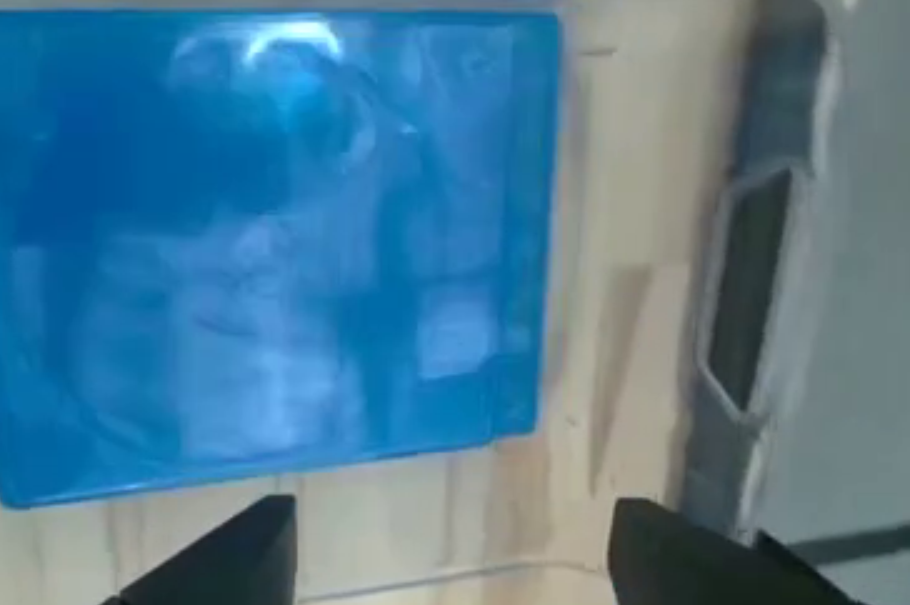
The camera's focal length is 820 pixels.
would 6 cm of forward travel leave the gripper short of the blue case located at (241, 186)
Reply YES or NO.
YES

How far do the fingertips need to slide left or right to match up with the blue case in cm? A rough figure will do.
I'd say 5 cm left.

Looking at the wrist camera feed, what's the up/down separation between the blue case and the gripper's pointing line in cm? A rough figure will do.
3 cm up relative to the gripper axis.

